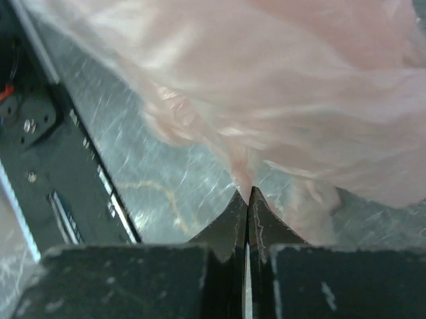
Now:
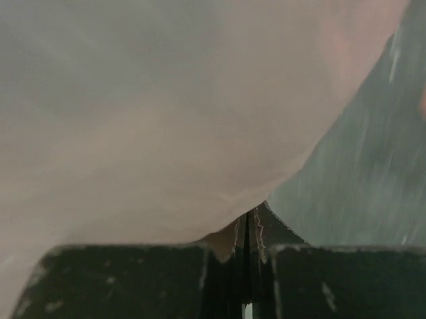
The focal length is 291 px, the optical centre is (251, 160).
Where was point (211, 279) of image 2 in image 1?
on the gripper
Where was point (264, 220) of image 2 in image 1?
on the gripper
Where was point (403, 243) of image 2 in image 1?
out of view
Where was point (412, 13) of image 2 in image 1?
out of view
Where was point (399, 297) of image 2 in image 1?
on the gripper
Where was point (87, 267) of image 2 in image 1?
on the gripper
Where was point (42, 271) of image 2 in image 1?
on the gripper
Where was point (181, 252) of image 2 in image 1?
on the gripper
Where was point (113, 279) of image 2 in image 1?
on the gripper
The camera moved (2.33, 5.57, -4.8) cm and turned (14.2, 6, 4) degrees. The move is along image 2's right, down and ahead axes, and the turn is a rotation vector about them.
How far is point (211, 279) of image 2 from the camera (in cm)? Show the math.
In image 1: it moves with the camera, so can't triangulate
Estimated depth: about 3.8 cm
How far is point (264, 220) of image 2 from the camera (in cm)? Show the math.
In image 1: it moves with the camera, so can't triangulate
Estimated depth: about 9.7 cm
